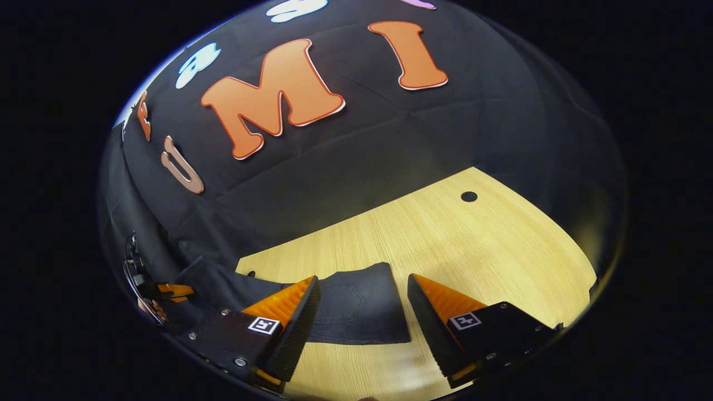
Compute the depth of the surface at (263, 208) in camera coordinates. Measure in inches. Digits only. 22.4
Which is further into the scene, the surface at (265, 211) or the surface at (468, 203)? surface at (265, 211)
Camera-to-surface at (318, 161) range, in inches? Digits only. 19.2
